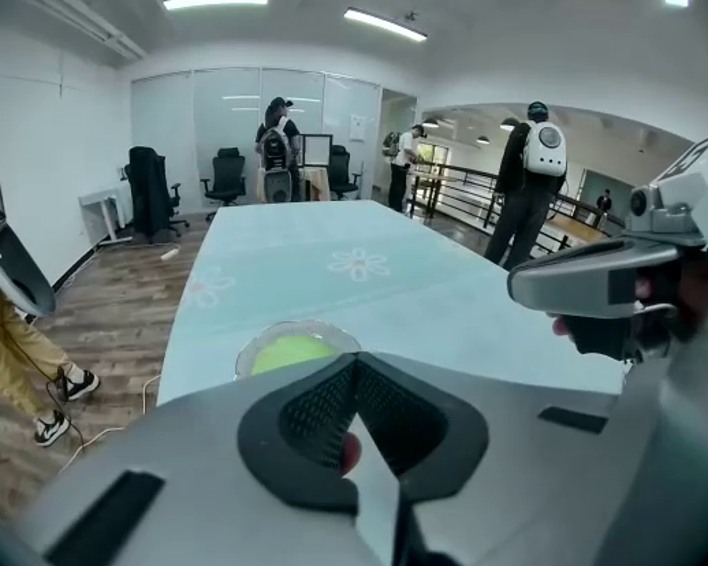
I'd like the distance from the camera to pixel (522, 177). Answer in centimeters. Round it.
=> roughly 118 centimeters
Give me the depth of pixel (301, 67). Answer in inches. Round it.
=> roughly 87 inches
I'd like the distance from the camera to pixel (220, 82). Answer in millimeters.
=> roughly 1882 millimeters
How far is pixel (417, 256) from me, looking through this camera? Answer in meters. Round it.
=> roughly 0.57 meters
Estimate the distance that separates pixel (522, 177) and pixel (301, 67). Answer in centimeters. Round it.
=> roughly 358 centimeters
